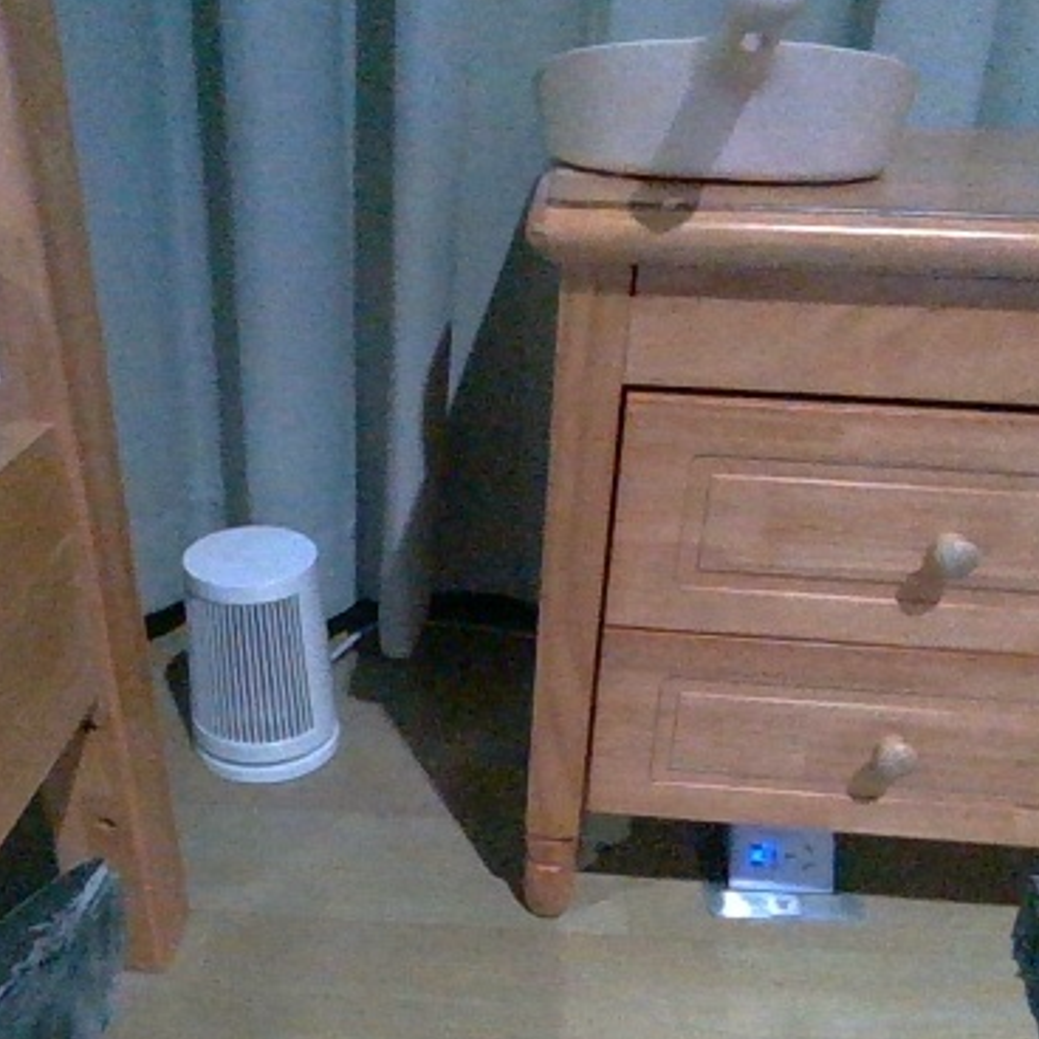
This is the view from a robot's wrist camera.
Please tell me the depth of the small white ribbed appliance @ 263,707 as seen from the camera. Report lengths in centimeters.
Depth: 93.4 cm.
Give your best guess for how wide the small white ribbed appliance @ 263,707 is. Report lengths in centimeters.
11.1 cm wide.
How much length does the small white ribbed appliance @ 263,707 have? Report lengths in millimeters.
Around 216 mm, longest side.
